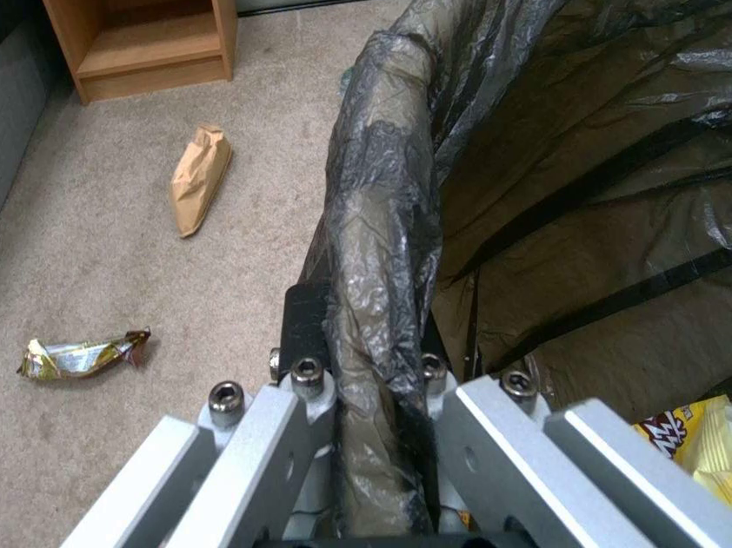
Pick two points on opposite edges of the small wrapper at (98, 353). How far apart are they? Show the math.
Physical size ≈ 16.1 cm
Edges: (23, 361), (142, 350)
Apparent size = √((142 − 23)² + (361 − 350)²) = 120 px
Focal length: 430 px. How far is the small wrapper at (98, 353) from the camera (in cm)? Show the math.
Depth = focal length × physical size ÷ apparent size = 430 × 16.1 ÷ 120 = 57.7 cm
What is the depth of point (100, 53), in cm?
106.8
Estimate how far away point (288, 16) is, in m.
1.244
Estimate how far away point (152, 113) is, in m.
1.001
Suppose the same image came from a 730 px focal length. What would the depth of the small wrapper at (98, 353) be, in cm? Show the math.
Depth = focal length × physical size ÷ apparent size = 730 × 16.1 ÷ 120 = 97.9 cm
